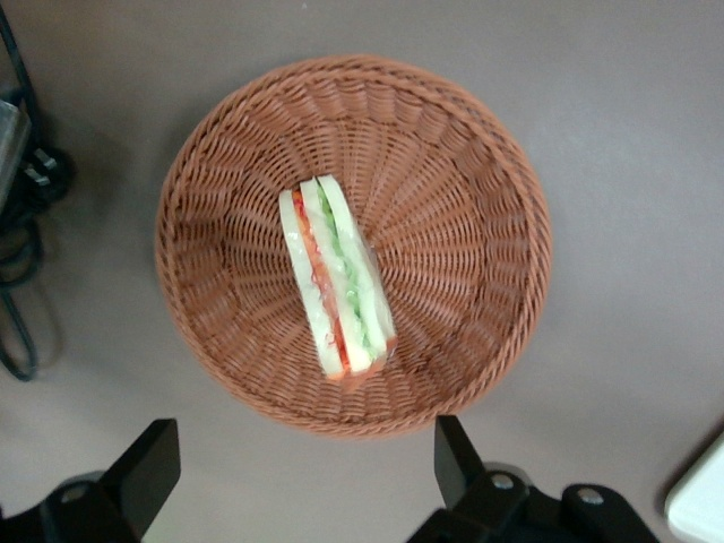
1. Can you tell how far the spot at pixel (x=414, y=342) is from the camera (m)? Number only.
0.384
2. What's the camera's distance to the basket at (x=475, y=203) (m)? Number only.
0.349
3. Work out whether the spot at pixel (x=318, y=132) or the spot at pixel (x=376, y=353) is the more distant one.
spot at pixel (x=318, y=132)
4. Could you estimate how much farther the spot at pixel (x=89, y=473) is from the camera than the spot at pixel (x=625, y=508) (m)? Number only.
0.374
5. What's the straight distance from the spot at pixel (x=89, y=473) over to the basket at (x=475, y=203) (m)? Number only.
0.483
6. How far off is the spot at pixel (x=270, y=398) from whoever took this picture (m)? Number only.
0.370
